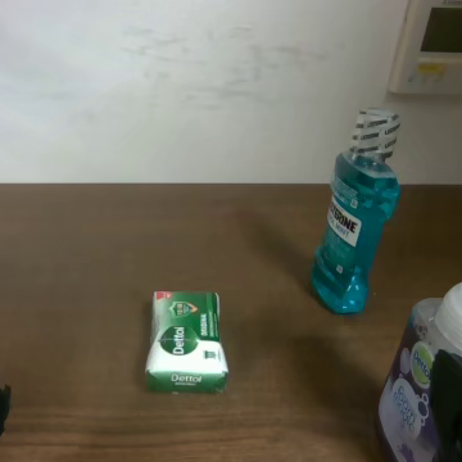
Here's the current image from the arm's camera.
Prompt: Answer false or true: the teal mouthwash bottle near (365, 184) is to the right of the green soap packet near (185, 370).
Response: True

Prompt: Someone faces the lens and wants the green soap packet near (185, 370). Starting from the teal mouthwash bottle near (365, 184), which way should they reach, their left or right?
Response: Right

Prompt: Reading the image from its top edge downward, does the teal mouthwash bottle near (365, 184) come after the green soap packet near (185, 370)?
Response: No

